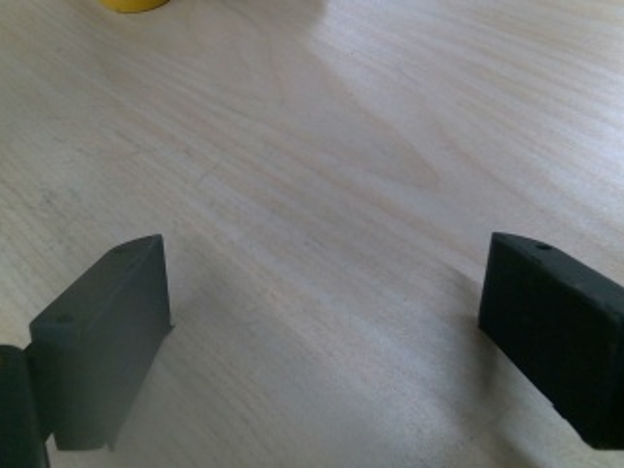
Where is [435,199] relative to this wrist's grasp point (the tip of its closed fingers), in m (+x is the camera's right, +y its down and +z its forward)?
(0.034, -0.018, 0.013)

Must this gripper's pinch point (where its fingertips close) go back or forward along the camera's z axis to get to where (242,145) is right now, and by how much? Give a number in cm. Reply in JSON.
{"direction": "forward", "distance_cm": 2.0}

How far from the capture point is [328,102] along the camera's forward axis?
0.143 meters

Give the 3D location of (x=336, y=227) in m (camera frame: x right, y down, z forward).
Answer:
(0.007, -0.002, 0.120)

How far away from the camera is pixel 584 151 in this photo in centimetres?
13.6

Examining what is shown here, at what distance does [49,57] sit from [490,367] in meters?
0.177

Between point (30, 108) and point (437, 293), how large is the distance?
0.144 meters

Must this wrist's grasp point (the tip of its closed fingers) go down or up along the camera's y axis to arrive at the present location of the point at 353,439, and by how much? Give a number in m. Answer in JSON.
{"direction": "down", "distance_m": 0.038}

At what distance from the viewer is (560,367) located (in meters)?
0.075

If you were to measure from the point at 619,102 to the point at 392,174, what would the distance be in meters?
0.084

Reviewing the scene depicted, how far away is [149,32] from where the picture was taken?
0.158 m

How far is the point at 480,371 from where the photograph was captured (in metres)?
0.103

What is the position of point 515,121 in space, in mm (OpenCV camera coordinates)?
(66, -36, 141)

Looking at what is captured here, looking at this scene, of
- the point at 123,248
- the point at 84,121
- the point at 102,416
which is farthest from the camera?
the point at 84,121

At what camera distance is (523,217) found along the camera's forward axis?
0.124 m

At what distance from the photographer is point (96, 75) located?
14.6 centimetres

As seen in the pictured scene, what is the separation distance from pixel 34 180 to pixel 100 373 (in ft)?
0.295

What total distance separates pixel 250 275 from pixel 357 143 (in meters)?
0.055

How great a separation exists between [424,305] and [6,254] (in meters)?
0.114

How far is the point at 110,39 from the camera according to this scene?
15.6cm

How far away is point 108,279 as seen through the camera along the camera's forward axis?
7.1cm

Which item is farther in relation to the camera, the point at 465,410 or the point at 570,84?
the point at 570,84

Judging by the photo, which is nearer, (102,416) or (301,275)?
(102,416)

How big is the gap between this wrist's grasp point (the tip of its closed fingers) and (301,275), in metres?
0.006

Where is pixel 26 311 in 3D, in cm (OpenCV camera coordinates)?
(-7.4, 2.0, 10.5)

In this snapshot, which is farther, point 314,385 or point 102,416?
point 314,385

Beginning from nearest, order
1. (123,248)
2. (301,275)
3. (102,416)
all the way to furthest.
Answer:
(102,416), (123,248), (301,275)
